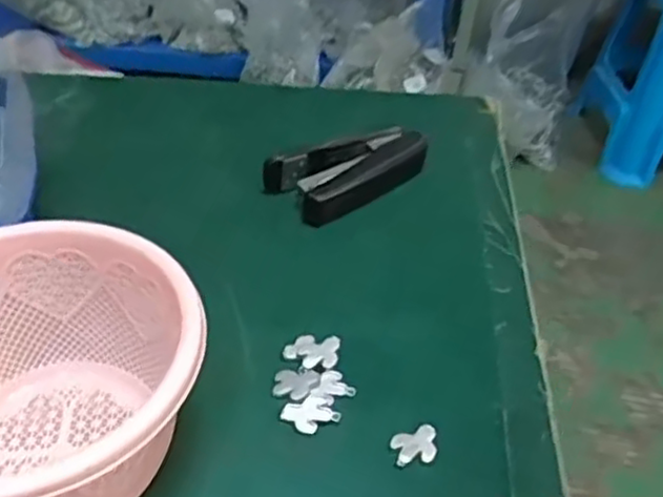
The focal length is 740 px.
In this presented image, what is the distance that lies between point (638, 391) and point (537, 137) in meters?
0.878

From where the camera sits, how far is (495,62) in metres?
2.022

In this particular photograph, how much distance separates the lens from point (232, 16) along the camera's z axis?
2068mm

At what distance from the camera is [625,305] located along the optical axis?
1.573 m

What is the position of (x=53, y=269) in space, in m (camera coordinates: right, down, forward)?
(-0.140, 0.011, 0.363)

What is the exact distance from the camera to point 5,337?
0.371m

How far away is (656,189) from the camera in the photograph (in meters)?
1.985

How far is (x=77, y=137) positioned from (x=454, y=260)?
313 millimetres

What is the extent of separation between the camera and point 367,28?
2166mm

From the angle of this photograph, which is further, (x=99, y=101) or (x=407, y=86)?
(x=407, y=86)

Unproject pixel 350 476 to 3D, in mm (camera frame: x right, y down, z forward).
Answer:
(9, 110, 356)

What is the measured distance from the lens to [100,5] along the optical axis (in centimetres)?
196.5

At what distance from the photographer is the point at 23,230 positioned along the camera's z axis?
0.345 m

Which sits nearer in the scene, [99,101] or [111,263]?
[111,263]

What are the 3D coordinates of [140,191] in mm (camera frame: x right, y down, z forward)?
(-141, -42, 534)

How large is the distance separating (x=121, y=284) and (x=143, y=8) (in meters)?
1.841

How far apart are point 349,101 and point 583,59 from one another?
2288 mm

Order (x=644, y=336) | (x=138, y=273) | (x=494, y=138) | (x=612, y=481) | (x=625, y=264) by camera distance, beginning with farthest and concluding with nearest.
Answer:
1. (x=625, y=264)
2. (x=644, y=336)
3. (x=612, y=481)
4. (x=494, y=138)
5. (x=138, y=273)

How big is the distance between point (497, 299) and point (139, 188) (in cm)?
26.7

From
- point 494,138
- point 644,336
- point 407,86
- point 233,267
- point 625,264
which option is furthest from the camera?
point 407,86

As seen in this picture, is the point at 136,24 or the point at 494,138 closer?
the point at 494,138

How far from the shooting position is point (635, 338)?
1.495m

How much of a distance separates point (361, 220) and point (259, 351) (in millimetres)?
136
